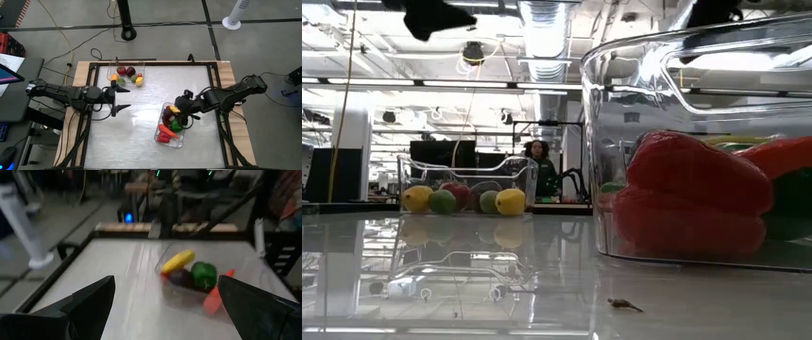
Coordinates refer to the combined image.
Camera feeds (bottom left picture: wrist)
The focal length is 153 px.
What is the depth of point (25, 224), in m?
1.735
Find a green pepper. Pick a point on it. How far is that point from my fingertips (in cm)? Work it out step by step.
Where the fingertips would meet: at (166, 283), depth ≈ 11.0 cm
Green pepper: at (203, 274), depth ≈ 40.6 cm
Ahead = object depth - fingertip depth = 40.6 - 11.0 = 29.6 cm
Right of the fingertips ≈ 12.6 cm
Down from the fingertips ≈ 3.0 cm
Total distance = sqrt(ahead^2 + right^2 + down^2) = sqrt(29.6^2 + 12.6^2 + 3.0^2) = 32.3 cm
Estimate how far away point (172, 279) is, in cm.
37.1
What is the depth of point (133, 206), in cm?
210.0
